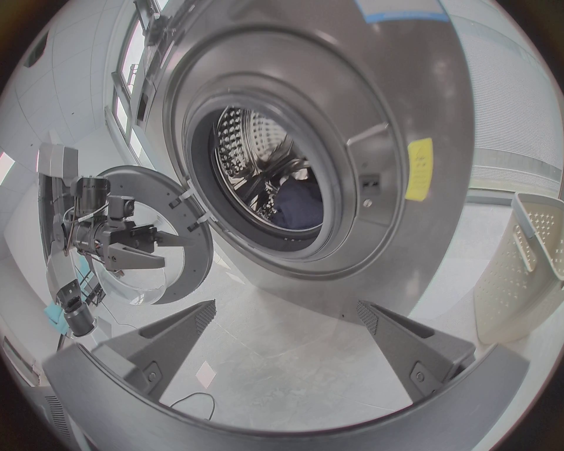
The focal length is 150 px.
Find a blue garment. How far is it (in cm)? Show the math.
Position in the image: (298, 204)
Opposite edges: (294, 229), (304, 181)
Size in the image = √((304 − 294)² + (229 − 181)²) = 49 px
Physical size ≈ 12.6 cm
Distance = focal length × physical size / size in the image = 150 × 12.6 / 49 = 38.6 cm
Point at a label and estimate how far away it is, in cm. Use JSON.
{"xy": [414, 193], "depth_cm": 10.8}
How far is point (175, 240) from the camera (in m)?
0.235
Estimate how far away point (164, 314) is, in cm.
70.8
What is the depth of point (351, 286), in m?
0.261
